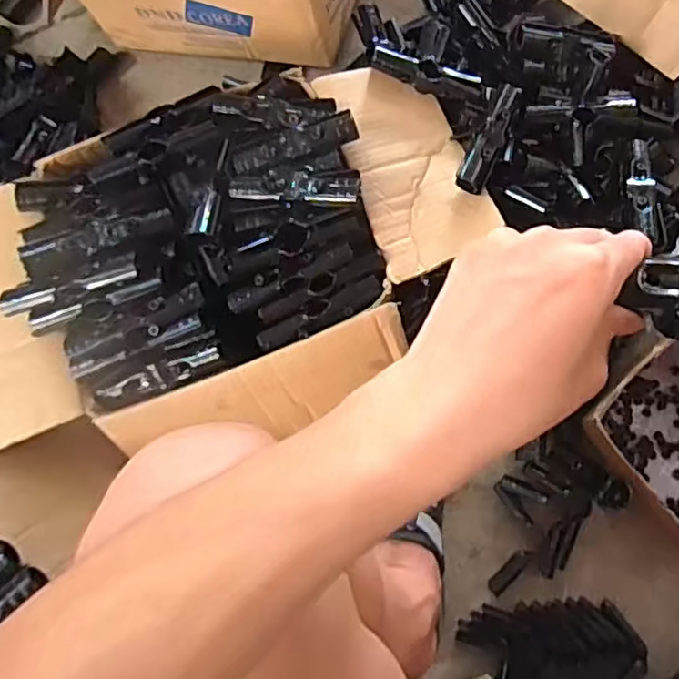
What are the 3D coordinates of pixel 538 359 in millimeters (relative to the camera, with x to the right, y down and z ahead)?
(82, 7, 251)

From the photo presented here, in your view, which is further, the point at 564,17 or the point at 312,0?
the point at 564,17

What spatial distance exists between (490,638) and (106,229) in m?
0.57

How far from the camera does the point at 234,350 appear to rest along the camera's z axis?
2.184 ft

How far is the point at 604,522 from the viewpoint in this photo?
0.69 m

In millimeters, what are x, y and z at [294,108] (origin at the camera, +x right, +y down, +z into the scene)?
(-47, -255, 673)

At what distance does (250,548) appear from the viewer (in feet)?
0.88

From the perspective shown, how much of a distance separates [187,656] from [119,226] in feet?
1.57

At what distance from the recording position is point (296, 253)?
0.64 m

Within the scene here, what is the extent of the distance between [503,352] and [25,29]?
3.029ft

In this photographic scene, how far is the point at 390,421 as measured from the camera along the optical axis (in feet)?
0.85

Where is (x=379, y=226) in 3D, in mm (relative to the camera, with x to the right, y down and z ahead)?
(45, -123, 657)

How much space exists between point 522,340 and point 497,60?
1.883 feet

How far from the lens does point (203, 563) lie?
0.28m

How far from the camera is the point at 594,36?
26.09 inches

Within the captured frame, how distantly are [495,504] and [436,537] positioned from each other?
78 mm

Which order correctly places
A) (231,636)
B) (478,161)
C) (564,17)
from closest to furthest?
(231,636)
(478,161)
(564,17)

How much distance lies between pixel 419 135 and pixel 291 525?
1.751 ft

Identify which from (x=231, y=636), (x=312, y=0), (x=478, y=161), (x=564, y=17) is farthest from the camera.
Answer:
(x=564, y=17)

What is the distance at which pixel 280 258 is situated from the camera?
25.26 inches

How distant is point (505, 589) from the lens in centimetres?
70.7

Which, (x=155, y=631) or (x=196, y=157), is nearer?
(x=155, y=631)

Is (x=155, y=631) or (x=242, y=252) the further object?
(x=242, y=252)
